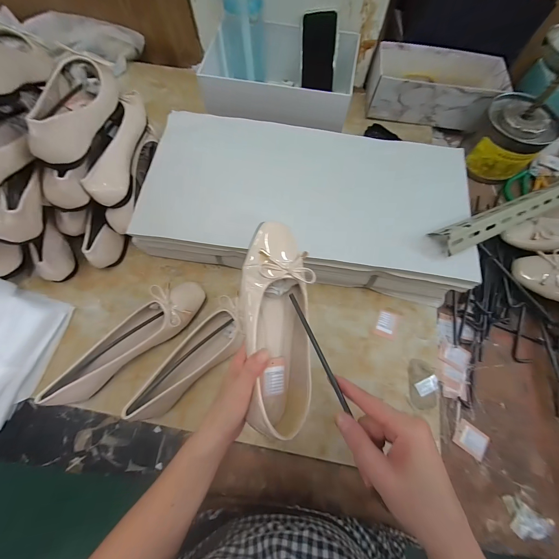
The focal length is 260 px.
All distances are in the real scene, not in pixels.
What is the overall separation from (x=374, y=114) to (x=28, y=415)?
0.873m

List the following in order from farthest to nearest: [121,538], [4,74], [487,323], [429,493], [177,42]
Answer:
[177,42] → [487,323] → [4,74] → [121,538] → [429,493]

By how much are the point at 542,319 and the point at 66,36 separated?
1.200m

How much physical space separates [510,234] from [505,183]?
0.152m

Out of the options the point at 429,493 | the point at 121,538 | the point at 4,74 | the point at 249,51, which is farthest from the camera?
the point at 249,51

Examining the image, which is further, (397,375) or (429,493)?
(397,375)

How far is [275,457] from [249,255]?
302 mm

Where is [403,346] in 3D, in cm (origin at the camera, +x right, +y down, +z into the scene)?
(21.0, 11.4, 43.6)

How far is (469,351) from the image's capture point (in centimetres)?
43.8

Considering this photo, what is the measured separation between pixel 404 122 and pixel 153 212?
60.5 cm

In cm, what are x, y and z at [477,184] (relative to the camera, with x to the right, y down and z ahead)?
(43.9, -21.0, 57.0)

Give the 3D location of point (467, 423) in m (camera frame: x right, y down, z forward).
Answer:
(0.295, 0.226, 0.404)

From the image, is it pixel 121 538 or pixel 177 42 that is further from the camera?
pixel 177 42

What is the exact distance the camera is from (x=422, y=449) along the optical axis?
205 millimetres

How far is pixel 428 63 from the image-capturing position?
22.35 inches

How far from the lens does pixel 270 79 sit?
615mm

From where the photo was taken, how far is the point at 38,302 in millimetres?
434

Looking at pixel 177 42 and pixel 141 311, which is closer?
pixel 141 311

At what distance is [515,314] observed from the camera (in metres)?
0.467

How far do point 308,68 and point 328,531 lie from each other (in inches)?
31.95

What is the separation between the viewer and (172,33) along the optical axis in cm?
62.3

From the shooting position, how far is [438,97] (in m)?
0.542

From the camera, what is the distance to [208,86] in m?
0.494
